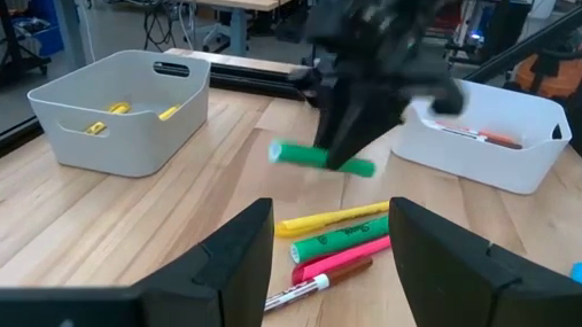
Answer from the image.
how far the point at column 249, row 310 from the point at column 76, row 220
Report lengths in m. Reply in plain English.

A string stretched from the point at column 249, row 310 to the point at column 76, row 220 would measure 0.34 m.

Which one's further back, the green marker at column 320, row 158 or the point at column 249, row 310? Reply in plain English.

Between the green marker at column 320, row 158 and the point at column 249, row 310, the one lying at greater depth is the green marker at column 320, row 158.

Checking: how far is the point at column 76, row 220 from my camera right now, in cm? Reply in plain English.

The depth of the point at column 76, row 220 is 35 cm.

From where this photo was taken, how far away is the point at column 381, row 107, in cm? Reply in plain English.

The z-distance from the camera to the point at column 381, row 107 is 32 cm.

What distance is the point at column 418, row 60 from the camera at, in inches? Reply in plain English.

The camera is separated from the point at column 418, row 60 by 11 in.

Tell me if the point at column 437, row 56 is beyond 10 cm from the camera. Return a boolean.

true

